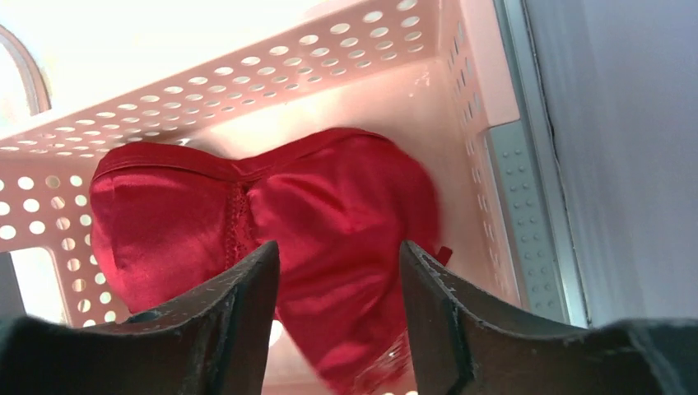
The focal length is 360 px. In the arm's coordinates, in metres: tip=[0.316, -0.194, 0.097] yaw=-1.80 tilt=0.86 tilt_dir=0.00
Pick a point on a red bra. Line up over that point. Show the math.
Red bra: at (332, 195)
Going straight down, the gripper lands at: (360, 235)
Offset right in the image ≈ -0.015 m
Offset up in the image ≈ 0.021 m
Image right, in the arm's axes = (cos(yaw), sin(yaw)) = (cos(-1.80), sin(-1.80)) = (-0.227, -0.974)
Image up, in the arm's axes = (-sin(yaw), cos(yaw)) = (0.974, -0.227)
Move = offset right × image right + offset up × image up = -0.015 × (-0.227, -0.974) + 0.021 × (0.974, -0.227) = (0.024, 0.010) m
Target = tip + move = (0.316, -0.194) + (0.024, 0.010) = (0.340, -0.184) m
Length of the move = √(0.024² + 0.010²) = 0.026 m
Already lined up (within 0.02 m)? 0.026 ≥ 0.02, so no
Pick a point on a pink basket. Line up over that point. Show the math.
Pink basket: at (388, 66)
Going straight down, the gripper lands at: (360, 235)
Offset right in the image ≈ 0.010 m
Offset up in the image ≈ 0.096 m
Image right, in the arm's axes = (cos(yaw), sin(yaw)) = (cos(-1.80), sin(-1.80)) = (-0.227, -0.974)
Image up, in the arm's axes = (-sin(yaw), cos(yaw)) = (0.974, -0.227)
Move = offset right × image right + offset up × image up = 0.010 × (-0.227, -0.974) + 0.096 × (0.974, -0.227) = (0.091, -0.032) m
Target = tip + move = (0.316, -0.194) + (0.091, -0.032) = (0.407, -0.226) m
Length of the move = √(0.091² + (-0.032)²) = 0.096 m
Already lined up (within 0.02 m)? 0.096 ≥ 0.02, so no
